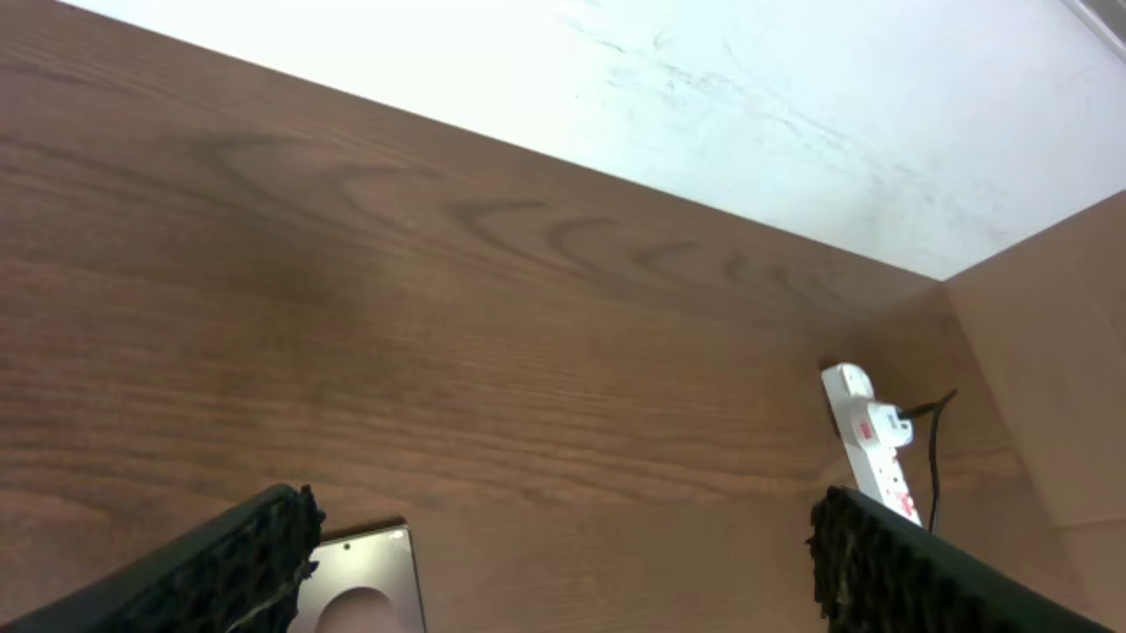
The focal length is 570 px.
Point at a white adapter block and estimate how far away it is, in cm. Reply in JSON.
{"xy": [873, 429], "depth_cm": 59.8}
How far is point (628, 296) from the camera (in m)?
0.567
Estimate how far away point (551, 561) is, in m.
0.404
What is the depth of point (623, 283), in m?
0.572
